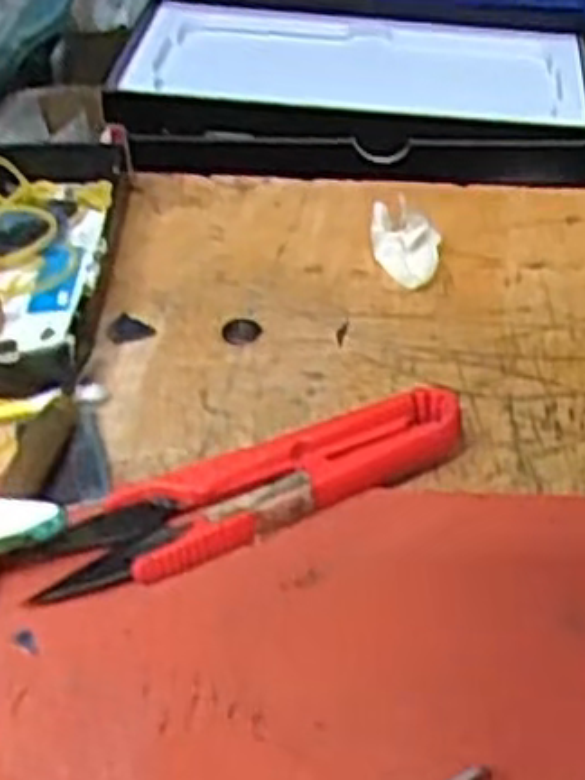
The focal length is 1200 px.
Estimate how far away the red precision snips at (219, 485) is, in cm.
26.7
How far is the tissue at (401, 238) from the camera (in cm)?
35.0
